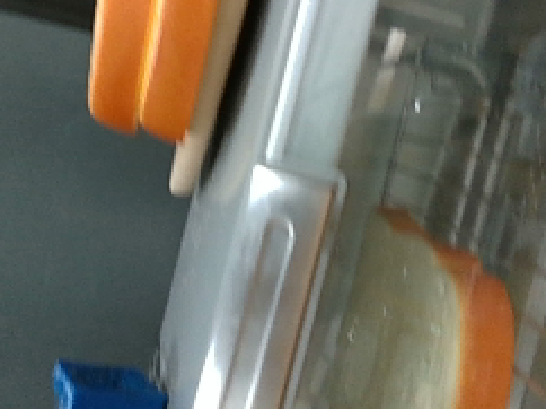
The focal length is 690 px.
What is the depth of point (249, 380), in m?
0.166
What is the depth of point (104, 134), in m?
0.548
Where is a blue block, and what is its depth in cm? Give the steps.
Position in the image: (89, 389)
Edges: (55, 389), (156, 389)
Size in pixels = 156 - 55 = 101 px
Actual size ~ 4.1 cm
Distance = focal length * actual size / size in pixels = 690 * 4.1 / 101 = 28.0 cm
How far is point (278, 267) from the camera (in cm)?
16.6
